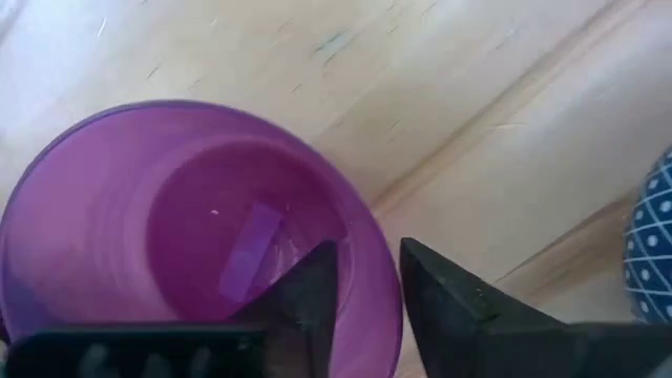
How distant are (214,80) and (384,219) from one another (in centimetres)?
8.7

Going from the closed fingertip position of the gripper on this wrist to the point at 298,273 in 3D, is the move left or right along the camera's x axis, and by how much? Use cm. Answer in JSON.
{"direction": "left", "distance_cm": 1.9}

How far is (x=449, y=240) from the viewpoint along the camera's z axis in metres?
0.139

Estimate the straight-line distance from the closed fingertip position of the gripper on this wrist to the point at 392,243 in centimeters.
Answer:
3.4

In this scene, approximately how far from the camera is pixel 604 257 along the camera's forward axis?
0.136 m

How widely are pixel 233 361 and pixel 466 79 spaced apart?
0.402 ft

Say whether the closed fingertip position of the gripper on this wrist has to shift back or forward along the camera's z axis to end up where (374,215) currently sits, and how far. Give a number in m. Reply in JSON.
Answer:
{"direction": "forward", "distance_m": 0.029}

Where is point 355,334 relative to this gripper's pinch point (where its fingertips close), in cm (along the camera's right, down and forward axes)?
(-0.4, 3.2, 1.3)

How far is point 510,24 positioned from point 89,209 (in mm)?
166

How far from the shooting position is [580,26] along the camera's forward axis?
0.119 metres

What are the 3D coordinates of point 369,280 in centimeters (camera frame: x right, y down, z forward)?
(1.1, 3.2, 12.2)

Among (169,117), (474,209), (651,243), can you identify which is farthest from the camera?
(474,209)

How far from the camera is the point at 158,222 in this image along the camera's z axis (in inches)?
4.91

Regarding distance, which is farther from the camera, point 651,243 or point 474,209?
point 474,209

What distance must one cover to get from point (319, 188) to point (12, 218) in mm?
114

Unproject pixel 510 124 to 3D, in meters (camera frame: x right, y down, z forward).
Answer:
(0.065, -0.026, 0.128)

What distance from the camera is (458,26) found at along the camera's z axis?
0.122m

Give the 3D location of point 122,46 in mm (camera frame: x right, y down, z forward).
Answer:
(-85, -57, 132)

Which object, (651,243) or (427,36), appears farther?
(427,36)

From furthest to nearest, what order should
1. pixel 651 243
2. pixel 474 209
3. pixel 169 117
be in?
pixel 474 209 > pixel 169 117 > pixel 651 243

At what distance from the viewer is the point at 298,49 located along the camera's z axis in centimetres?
12.8

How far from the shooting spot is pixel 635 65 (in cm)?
12.0

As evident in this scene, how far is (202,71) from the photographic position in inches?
5.19

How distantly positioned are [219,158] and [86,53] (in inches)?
2.93

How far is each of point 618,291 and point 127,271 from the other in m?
0.196

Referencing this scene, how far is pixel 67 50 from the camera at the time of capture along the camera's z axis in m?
0.134

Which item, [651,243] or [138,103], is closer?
[651,243]
